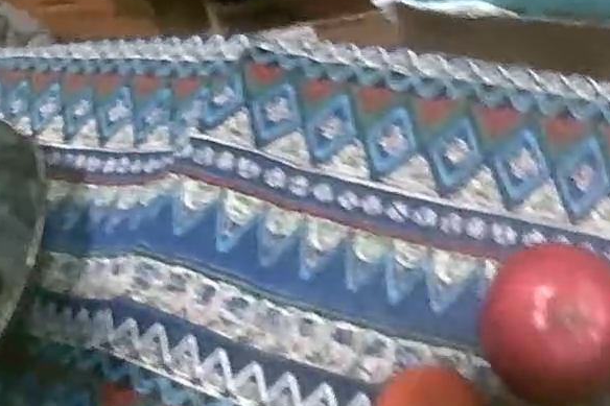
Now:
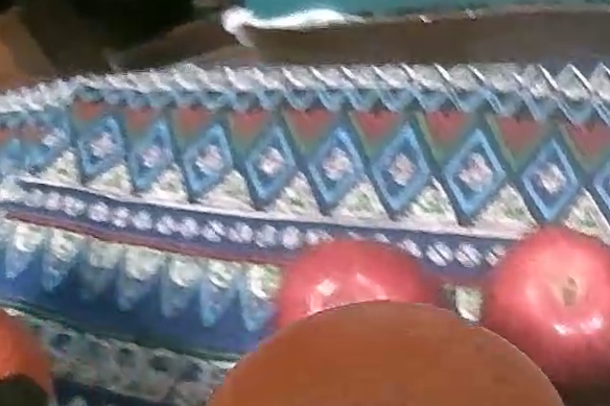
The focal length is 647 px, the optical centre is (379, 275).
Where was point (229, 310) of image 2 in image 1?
[415, 290]
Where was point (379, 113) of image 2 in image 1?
[566, 120]
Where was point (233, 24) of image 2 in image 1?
[382, 0]
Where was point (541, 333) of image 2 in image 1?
out of view
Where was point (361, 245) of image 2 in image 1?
[567, 250]
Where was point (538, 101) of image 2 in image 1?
out of view
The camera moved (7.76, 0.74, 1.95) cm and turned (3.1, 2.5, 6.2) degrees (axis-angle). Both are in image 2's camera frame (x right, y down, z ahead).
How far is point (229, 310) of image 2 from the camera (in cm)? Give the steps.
Same point in image 1: (415, 290)
Lens distortion: small
With the camera's turn undone = (415, 290) rotated by (-3.1, -2.5, -6.2) degrees = (390, 323)
Shift in x = 390 - 229 = 161 px
Pixels from centre = 390 - 379 = 11 px
Depth = (focal length · move right - pixels from centre · move ahead) / shift = (647 · 7.76 - 11 · 1.95) / 161 = (5020.72 - 21.45) / 161 = 4999.27 / 161 = 31.1 cm
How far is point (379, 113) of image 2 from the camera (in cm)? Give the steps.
Same point in image 1: (566, 120)
Lens distortion: too large to triangulate
Depth by eye ≈ 32.2 cm
